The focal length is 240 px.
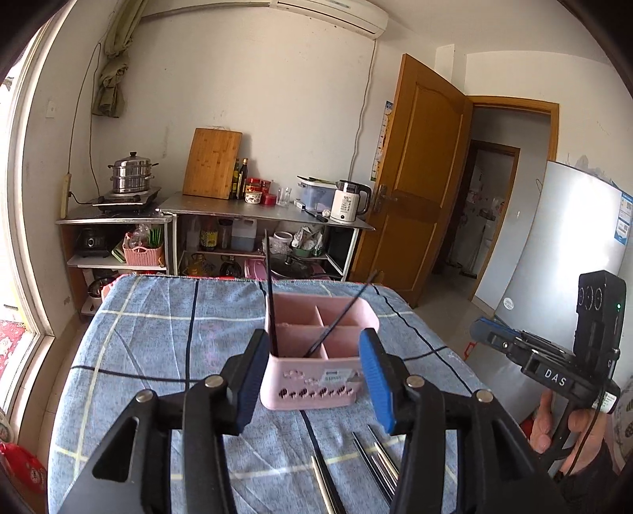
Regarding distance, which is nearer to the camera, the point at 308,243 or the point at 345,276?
the point at 345,276

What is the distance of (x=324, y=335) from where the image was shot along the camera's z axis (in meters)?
0.308

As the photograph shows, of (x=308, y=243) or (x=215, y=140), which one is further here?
(x=308, y=243)

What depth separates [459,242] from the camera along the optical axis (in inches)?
127.55

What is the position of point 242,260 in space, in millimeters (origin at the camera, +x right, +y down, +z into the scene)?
(-477, -78, 1603)

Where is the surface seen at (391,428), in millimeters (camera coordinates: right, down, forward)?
(23, 47, 59)

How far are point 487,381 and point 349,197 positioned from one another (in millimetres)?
1199

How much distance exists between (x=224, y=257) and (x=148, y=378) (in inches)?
53.01

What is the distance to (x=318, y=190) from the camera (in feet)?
4.703

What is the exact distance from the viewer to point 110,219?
0.842m

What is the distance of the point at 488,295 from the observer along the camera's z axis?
93.65 inches

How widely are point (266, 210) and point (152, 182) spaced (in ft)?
2.671

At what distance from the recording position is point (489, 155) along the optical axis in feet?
8.014

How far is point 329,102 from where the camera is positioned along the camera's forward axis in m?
1.384

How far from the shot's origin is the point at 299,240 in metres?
1.598

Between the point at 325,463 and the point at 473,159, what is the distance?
365.1 cm

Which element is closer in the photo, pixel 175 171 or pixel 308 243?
pixel 175 171

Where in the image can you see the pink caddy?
(316,356)
